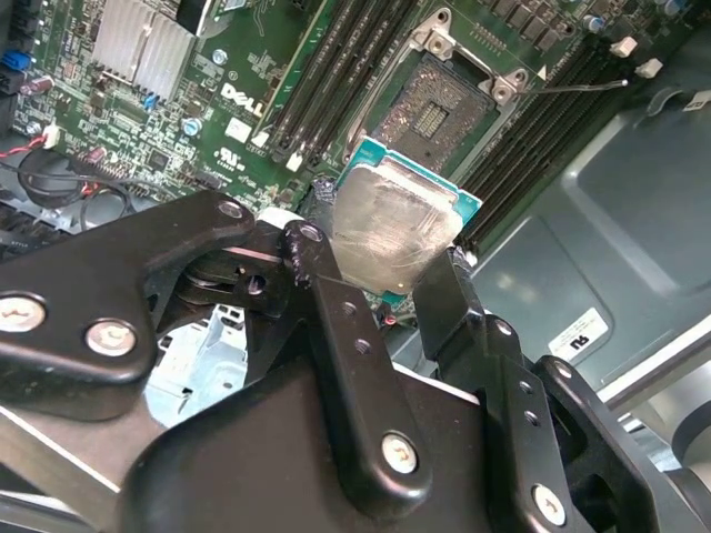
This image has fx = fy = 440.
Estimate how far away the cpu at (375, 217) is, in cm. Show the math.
True size ≈ 4.0 cm
Edge pixels: (334, 194), (437, 252)
Apparent size = √((437 - 334)² + (252 - 194)²) = 118 px
Distance = focal length × true size / apparent size = 440 × 4.0 / 118 = 14.9 cm
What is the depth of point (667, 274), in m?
0.19
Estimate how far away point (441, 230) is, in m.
0.14
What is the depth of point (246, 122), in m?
0.27
